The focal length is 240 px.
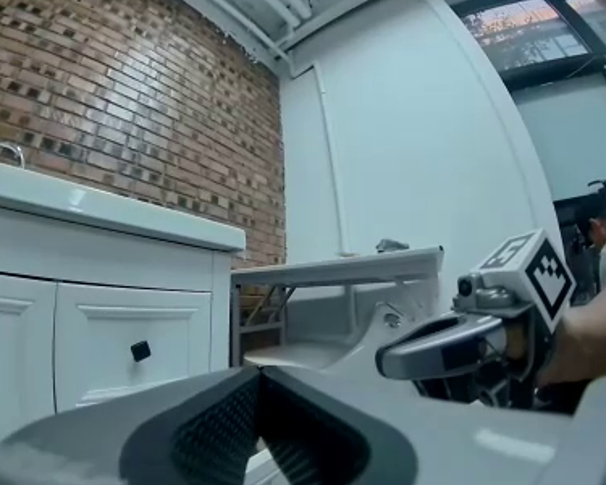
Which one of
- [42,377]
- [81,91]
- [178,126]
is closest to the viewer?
[42,377]

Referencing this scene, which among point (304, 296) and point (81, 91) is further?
point (304, 296)

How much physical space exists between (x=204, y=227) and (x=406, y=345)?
0.398 metres

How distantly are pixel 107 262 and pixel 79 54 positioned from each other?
0.982 meters

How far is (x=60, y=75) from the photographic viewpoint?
1.638ft

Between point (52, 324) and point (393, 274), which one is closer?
point (52, 324)

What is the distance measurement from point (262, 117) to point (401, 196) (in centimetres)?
97.7

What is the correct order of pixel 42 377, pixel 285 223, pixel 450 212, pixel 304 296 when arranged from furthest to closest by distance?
pixel 285 223
pixel 304 296
pixel 450 212
pixel 42 377

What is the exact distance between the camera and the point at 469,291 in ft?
0.766

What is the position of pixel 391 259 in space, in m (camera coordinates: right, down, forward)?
(0.227, 0.043, 0.626)

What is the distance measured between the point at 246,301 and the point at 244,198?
532 millimetres

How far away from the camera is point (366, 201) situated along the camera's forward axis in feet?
4.152

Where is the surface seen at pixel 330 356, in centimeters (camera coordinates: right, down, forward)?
(10.7, 40.1, 83.4)

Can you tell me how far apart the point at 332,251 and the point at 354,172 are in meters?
0.446

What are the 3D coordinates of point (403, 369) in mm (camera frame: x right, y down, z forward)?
(80, 96, 176)

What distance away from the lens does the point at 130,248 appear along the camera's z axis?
1.142 ft

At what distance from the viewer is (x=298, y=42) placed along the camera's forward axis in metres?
1.663

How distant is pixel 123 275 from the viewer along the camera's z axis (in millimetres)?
334

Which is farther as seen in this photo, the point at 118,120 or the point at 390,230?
the point at 390,230

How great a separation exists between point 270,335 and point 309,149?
111.2cm

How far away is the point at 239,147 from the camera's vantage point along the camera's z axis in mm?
1250

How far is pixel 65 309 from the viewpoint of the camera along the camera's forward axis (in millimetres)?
246

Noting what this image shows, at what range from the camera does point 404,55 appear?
4.075 ft
